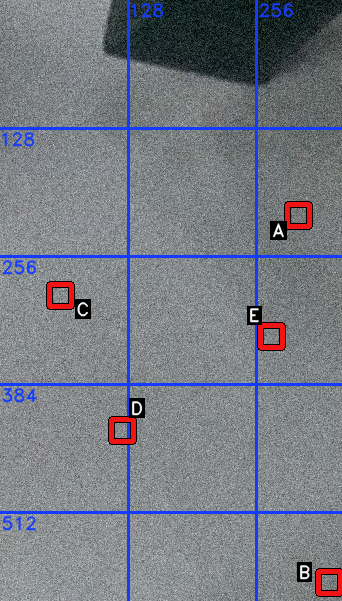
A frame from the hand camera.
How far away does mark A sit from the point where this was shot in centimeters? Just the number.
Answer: 10.4
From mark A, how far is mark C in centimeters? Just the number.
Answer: 3.8
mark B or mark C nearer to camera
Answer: mark B
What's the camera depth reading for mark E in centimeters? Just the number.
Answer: 10.3
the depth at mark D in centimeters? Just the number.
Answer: 10.9
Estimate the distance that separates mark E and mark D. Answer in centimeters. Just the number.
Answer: 2.6
